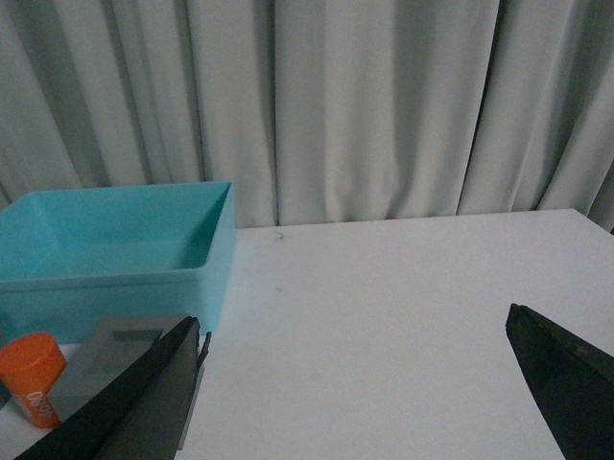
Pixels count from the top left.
Tell me how the hand must move, in its own frame, to be at the orange cylinder.
Options: left by 25 centimetres, up by 19 centimetres, forward by 15 centimetres | right by 25 centimetres, down by 19 centimetres, forward by 15 centimetres | right by 25 centimetres, up by 19 centimetres, forward by 15 centimetres | left by 25 centimetres, down by 19 centimetres, forward by 15 centimetres

left by 25 centimetres, down by 19 centimetres, forward by 15 centimetres

